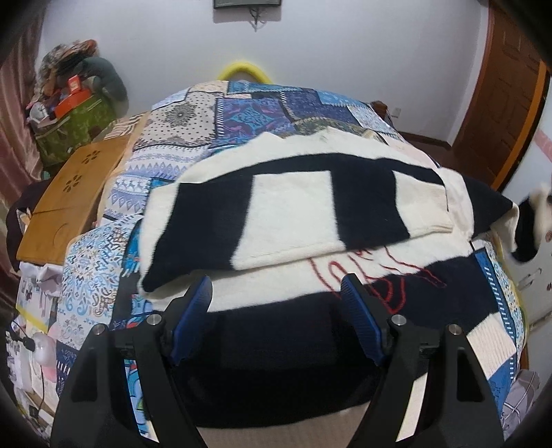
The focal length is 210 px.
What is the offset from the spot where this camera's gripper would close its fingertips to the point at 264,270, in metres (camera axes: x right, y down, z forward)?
(-0.010, 0.007, 0.050)

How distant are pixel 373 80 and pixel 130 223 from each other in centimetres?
168.3

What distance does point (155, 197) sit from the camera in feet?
0.811

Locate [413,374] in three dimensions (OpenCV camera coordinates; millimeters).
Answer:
(42, 47, 42)

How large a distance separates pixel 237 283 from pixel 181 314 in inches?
3.95

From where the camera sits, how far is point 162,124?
485 mm

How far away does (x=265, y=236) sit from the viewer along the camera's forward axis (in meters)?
0.204

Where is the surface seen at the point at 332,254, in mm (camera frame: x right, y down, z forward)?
(51, 30, 189)

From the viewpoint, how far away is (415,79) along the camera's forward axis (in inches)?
44.77

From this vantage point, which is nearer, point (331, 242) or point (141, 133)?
point (331, 242)

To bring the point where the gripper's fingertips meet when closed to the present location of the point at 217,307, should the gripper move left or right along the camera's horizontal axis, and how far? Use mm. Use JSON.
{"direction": "left", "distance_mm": 48}

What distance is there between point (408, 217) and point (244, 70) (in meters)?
1.337

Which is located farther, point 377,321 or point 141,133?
point 141,133

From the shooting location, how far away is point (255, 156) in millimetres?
293

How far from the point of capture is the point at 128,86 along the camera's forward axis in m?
0.973

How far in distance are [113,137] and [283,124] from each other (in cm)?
68.0

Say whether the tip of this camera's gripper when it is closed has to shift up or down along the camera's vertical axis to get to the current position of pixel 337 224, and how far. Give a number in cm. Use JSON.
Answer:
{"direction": "up", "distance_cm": 3.3}

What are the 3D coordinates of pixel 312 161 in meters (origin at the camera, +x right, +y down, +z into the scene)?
(0.049, -0.082, 0.274)

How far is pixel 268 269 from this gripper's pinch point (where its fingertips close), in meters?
0.051

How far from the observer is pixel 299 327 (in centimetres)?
13.5

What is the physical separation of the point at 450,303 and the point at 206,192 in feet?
0.955

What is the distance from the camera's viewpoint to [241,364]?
116 mm

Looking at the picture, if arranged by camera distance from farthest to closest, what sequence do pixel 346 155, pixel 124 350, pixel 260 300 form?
pixel 346 155 > pixel 260 300 > pixel 124 350

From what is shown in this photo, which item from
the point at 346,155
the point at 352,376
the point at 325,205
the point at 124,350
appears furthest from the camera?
the point at 346,155

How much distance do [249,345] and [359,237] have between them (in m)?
0.141

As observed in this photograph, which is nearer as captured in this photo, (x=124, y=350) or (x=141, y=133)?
(x=124, y=350)

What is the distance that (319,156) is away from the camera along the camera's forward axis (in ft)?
0.917
